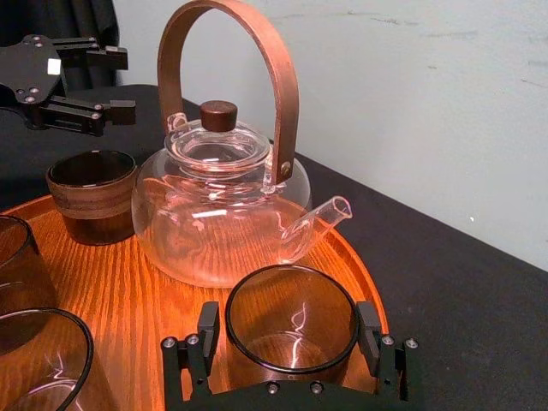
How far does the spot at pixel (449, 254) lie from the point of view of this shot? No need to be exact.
0.31 m
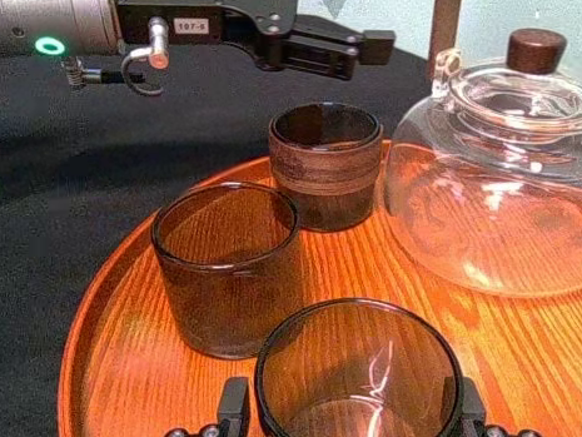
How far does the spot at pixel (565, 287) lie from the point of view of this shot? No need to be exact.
0.24 m
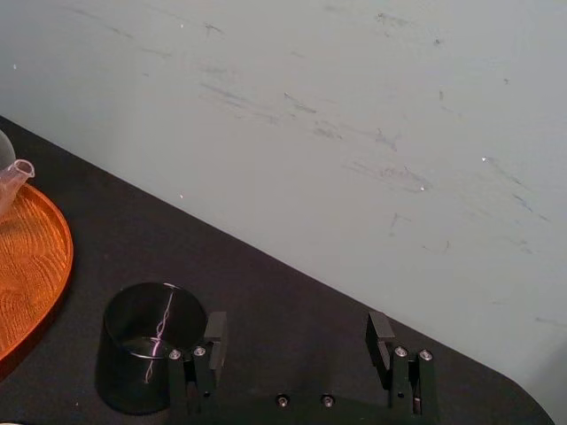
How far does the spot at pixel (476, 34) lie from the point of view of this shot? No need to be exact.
0.31 m
